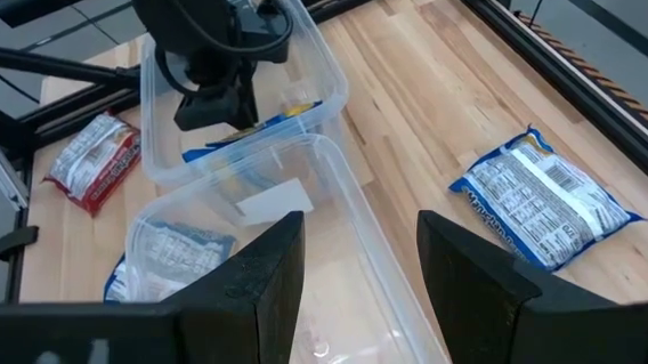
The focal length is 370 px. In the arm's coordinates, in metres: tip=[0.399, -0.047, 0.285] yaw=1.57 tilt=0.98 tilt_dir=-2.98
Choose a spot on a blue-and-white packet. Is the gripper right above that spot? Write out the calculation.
Blue-and-white packet: pixel (549, 210)
Where the gripper would land: (410, 352)
Gap right in the picture ≈ 0.145 m
Gap up in the picture ≈ 0.112 m
Picture right, in the arm's axes = (cos(yaw), sin(yaw)) = (cos(1.57), sin(1.57)) = (0.001, 1.000)
Picture up, in the arm's axes = (-sin(yaw), cos(yaw)) = (-1.000, 0.001)
Move = gap right × picture right + gap up × picture up = 0.145 × (0.001, 1.000) + 0.112 × (-1.000, 0.001) = (-0.112, 0.145) m
Target = tip + move = (0.399, -0.047) + (-0.112, 0.145) = (0.287, 0.098) m
Distance to move = √((-0.112)² + 0.145²) = 0.183 m
Lined up (within 0.02 m)? 0.183 ≥ 0.02, so no
